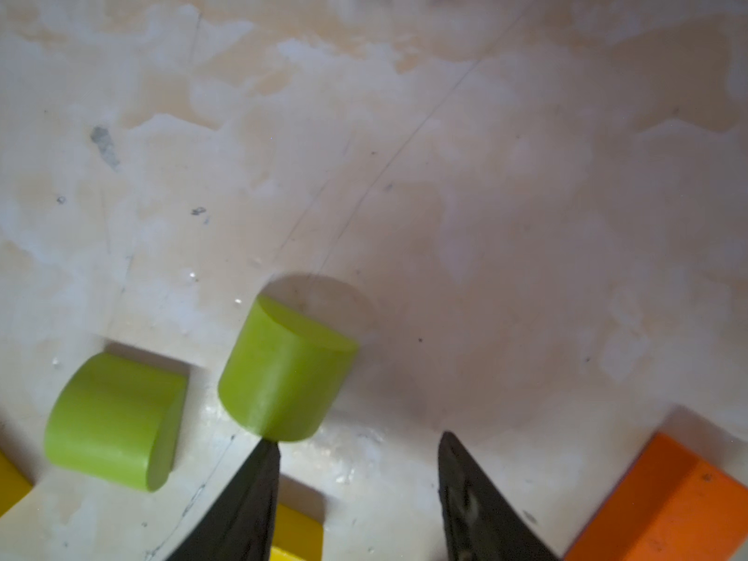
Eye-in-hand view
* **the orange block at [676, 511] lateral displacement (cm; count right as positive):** +10.3
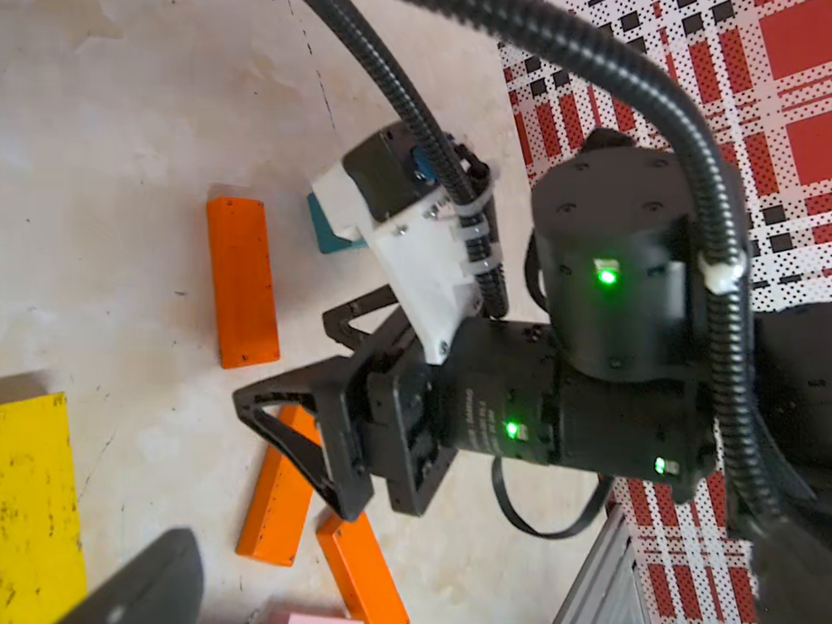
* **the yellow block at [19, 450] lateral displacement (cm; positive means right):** -17.1
